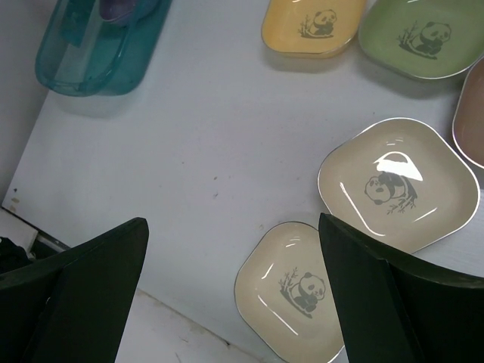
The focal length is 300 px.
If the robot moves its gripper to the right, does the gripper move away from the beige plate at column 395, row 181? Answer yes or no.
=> No.
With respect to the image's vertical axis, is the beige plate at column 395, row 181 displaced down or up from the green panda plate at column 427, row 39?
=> Down.
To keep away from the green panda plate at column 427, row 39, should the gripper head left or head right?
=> Left.
